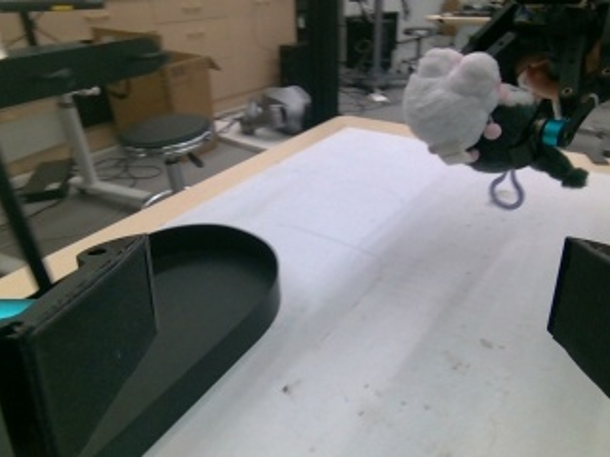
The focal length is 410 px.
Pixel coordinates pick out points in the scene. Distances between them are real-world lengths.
Measure the straight-line distance from point (x=397, y=33) to point (x=77, y=185). Use a full sentence.
The 3D distance between point (x=397, y=33) and point (x=77, y=185) comes to 3.40 metres.
Which is the closer of the two, point (x=61, y=212) or point (x=490, y=322)? Use a full sentence.
Of point (x=61, y=212) and point (x=490, y=322), nearest the camera position is point (x=490, y=322).
How do point (x=378, y=216) and point (x=294, y=40) compare, which is closer to the camera? Use a full sentence.
Comparing point (x=378, y=216) with point (x=294, y=40), the nearer to the camera is point (x=378, y=216).
How much distance separates the camera from point (x=77, y=185)? Use a full sentence.
Judging by eye, point (x=77, y=185) is 2.01 metres from the camera.
What's the distance to point (x=397, y=33) from the camera position? Use a full sentence.
Measured from the camera, point (x=397, y=33) is 4.10 metres away.
Let me know the depth of point (x=427, y=86). Use a full sentence.
Measured from the camera, point (x=427, y=86) is 0.23 metres away.
how far point (x=294, y=40) from point (x=61, y=212)
Use a full sentence.
The estimated distance from point (x=61, y=212) to point (x=294, y=40) is 2.48 metres.
